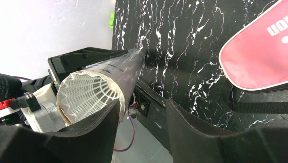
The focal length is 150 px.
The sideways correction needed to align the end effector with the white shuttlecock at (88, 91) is 6 cm left.
